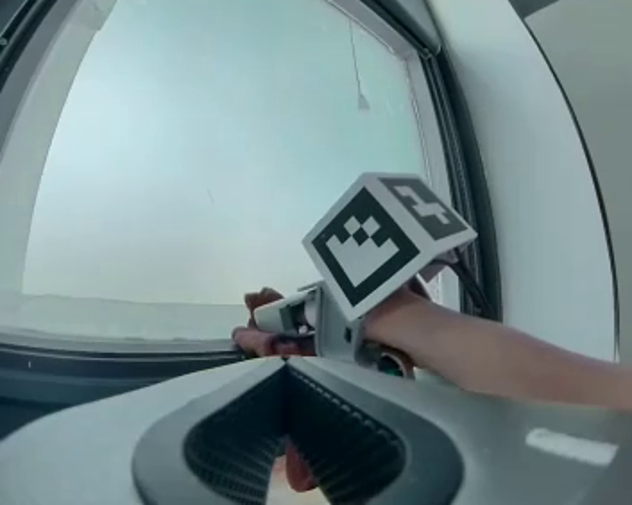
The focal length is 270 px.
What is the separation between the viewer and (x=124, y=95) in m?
0.226

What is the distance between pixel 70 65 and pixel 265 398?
366 millimetres

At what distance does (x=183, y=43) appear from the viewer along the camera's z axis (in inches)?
10.83

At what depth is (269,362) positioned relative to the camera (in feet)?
0.338

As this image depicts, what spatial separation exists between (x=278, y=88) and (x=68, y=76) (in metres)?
0.289

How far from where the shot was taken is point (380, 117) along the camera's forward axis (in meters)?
0.551

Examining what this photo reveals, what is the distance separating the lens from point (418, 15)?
2.313 feet

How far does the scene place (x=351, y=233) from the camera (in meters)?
0.161

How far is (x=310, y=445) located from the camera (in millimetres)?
95

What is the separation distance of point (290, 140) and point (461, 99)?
57.4 cm

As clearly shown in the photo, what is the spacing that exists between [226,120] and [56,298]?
0.278 m

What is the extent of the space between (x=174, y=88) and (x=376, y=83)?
0.484 m

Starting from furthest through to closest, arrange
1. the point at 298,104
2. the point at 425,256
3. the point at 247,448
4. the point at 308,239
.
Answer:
the point at 298,104 > the point at 308,239 > the point at 425,256 > the point at 247,448

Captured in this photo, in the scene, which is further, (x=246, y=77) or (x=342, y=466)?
(x=246, y=77)

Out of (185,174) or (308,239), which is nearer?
(308,239)

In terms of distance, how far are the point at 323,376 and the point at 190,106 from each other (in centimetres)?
32.6

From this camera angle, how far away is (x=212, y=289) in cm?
27.9

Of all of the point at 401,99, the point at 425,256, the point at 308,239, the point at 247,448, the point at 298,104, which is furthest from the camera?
the point at 401,99

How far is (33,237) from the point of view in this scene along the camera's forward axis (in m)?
0.167

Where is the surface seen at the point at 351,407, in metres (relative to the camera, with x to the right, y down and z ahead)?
(0.012, 0.047, 0.078)

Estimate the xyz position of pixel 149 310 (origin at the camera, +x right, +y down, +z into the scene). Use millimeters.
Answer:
(-161, 60, 234)

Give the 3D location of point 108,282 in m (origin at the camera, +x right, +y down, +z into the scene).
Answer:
(-0.193, 0.032, 0.211)
